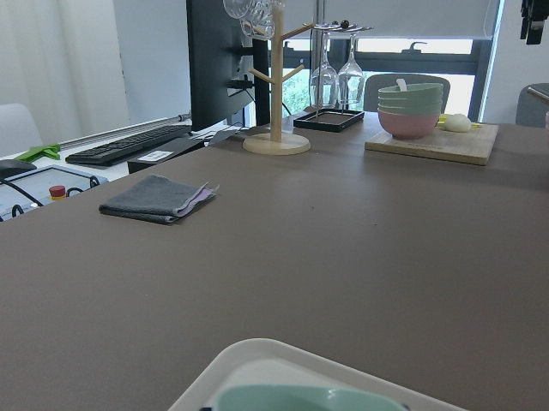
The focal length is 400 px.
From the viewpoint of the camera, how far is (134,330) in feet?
1.10

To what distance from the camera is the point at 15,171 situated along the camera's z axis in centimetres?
98.3

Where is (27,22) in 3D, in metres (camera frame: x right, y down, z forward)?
(-1.380, -1.034, 2.205)

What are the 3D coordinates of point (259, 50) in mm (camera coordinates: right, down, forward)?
(-39, -402, 1013)

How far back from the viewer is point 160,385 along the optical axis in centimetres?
28.3

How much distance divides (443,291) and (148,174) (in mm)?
523

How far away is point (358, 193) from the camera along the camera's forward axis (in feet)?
2.04

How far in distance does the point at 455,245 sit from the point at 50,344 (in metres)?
0.43

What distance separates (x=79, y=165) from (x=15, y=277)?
762mm

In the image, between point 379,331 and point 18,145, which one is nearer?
point 379,331

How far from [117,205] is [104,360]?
0.29m

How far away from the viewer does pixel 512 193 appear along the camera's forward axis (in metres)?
0.62

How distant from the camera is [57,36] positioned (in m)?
2.24

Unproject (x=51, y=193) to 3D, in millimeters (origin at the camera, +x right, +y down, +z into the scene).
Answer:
(-432, -29, 772)

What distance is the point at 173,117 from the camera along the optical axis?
5.275ft

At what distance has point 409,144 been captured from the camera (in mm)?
828

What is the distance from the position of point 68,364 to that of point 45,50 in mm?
2444

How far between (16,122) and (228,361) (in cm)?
195.1

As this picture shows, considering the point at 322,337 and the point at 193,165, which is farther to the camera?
the point at 193,165

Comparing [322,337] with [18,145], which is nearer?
[322,337]

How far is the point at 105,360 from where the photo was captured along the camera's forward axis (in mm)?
304

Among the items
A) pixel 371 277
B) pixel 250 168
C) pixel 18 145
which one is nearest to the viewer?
pixel 371 277

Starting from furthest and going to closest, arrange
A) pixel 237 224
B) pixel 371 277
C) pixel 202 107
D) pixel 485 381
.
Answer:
1. pixel 202 107
2. pixel 237 224
3. pixel 371 277
4. pixel 485 381
